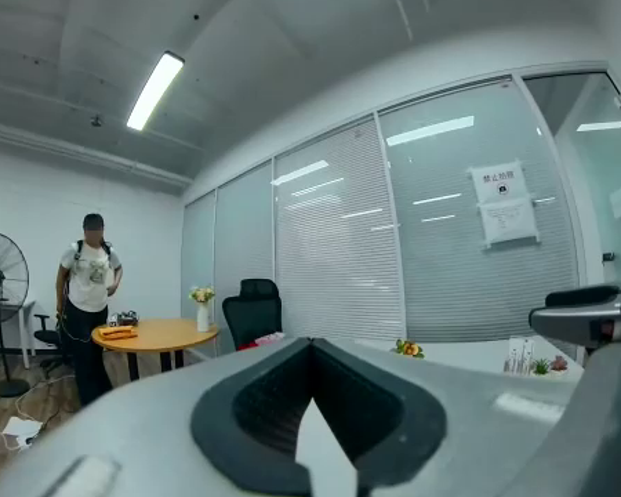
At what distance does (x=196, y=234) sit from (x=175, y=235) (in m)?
0.636

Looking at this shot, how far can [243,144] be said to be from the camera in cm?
229.9

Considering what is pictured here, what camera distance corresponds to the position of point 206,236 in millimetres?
2582

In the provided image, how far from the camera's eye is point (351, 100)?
1.510 m

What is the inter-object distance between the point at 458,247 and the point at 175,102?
3604 mm

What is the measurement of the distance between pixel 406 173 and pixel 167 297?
345.7cm

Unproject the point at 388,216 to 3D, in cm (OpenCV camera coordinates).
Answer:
(51.5, -21.1, 131.5)

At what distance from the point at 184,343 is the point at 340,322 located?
1044mm

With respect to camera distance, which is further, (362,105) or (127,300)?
(127,300)

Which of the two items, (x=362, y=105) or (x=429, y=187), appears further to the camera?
(x=362, y=105)

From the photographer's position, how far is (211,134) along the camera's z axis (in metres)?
2.835

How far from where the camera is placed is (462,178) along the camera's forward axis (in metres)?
1.057

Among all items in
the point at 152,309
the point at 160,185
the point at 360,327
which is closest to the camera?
the point at 360,327

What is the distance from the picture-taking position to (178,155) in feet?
10.328

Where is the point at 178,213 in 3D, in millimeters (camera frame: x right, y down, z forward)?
(-2219, -575, 3127)

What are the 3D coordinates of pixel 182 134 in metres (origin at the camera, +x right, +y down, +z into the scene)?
(-2.141, -1.888, 2.869)

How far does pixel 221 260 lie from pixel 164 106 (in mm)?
2397

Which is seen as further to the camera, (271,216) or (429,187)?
(271,216)

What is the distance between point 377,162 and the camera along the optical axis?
1.375 m

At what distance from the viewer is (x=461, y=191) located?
41.85 inches

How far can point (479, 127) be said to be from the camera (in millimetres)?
983

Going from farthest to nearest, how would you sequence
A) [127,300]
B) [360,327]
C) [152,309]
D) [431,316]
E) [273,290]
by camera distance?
[152,309] > [127,300] > [273,290] > [360,327] > [431,316]

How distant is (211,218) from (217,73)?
183.9 cm
